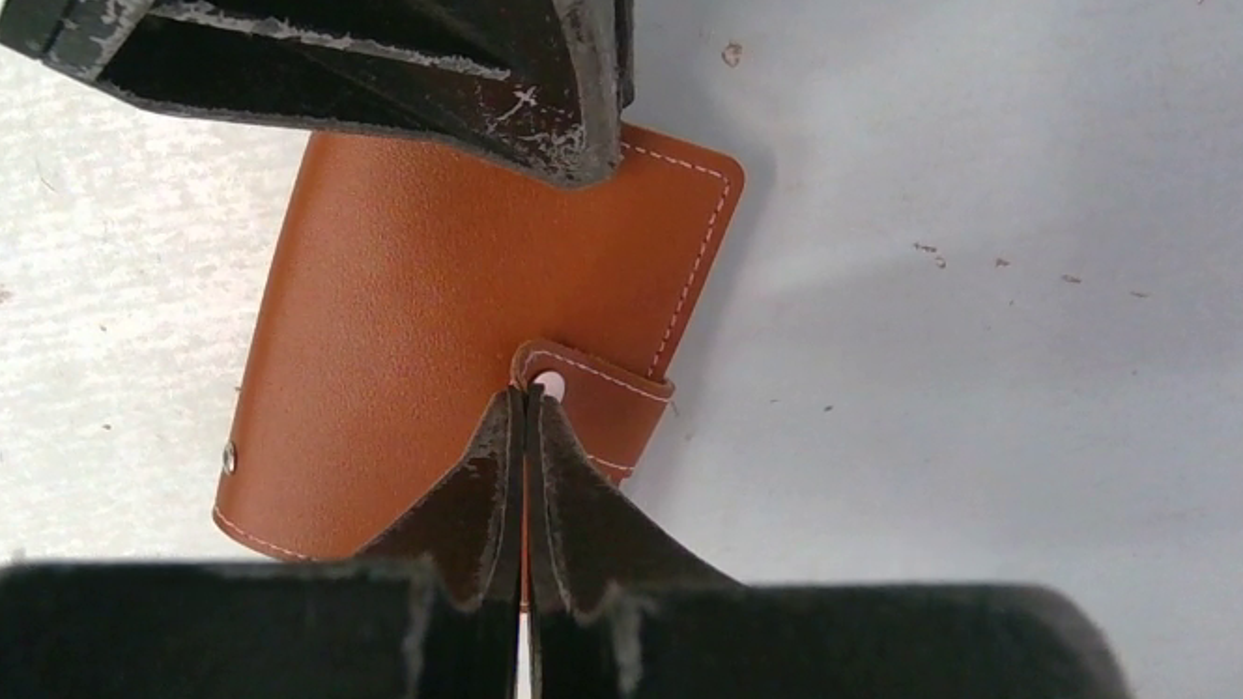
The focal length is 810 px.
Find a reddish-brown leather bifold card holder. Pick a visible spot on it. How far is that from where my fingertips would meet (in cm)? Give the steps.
Where the fingertips would meet: at (525, 409), depth ≈ 14.9 cm
Reddish-brown leather bifold card holder: at (470, 279), depth ≈ 15.0 cm
Ahead = object depth - fingertip depth = 15.0 - 14.9 = 0.1 cm
Right of the fingertips ≈ -1.0 cm
Down from the fingertips ≈ -2.4 cm
Distance = √(ahead² + right² + down²) = √(0.1² + (-1.0)² + (-2.4)²) = 2.6 cm
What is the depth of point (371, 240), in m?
0.150
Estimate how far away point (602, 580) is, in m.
0.070
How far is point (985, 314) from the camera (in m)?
0.168
